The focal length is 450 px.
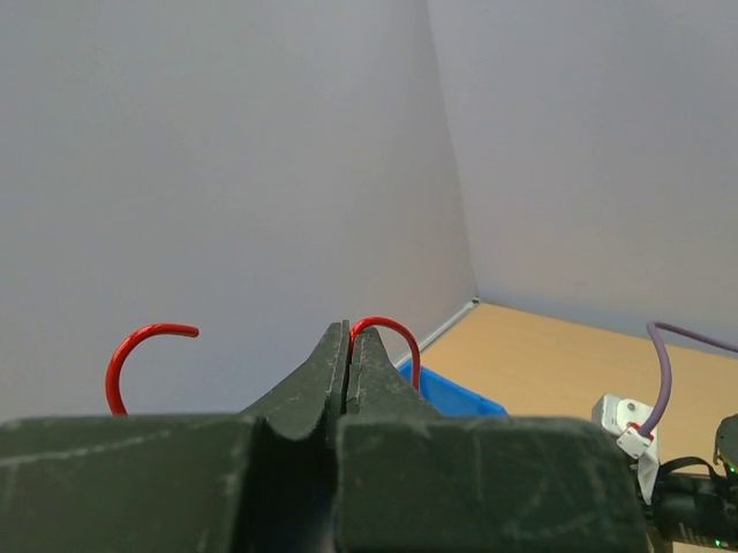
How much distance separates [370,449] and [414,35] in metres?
0.952

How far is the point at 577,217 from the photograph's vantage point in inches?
33.82

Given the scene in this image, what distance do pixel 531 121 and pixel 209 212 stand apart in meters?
0.598

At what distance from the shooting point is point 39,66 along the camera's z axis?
0.488 meters

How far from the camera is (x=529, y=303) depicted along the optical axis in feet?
3.402

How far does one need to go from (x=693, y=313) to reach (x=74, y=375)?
97.1 centimetres

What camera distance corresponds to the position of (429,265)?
100.1cm

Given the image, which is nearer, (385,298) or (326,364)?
(326,364)

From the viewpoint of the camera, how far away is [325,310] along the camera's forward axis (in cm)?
82.5

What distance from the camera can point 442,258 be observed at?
102.5 cm

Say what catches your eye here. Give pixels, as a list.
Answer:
- red wire (390,324)

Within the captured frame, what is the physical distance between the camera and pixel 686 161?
2.267ft

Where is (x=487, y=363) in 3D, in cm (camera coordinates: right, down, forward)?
(23.0, 16.1, 90.3)

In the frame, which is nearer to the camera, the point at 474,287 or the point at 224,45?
the point at 224,45

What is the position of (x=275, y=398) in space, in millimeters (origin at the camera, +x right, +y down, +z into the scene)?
(-19, 22, 86)

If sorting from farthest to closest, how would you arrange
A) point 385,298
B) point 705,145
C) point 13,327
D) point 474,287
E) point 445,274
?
point 474,287 → point 445,274 → point 385,298 → point 705,145 → point 13,327

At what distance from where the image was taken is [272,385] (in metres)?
0.775

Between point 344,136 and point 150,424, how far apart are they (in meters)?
0.796
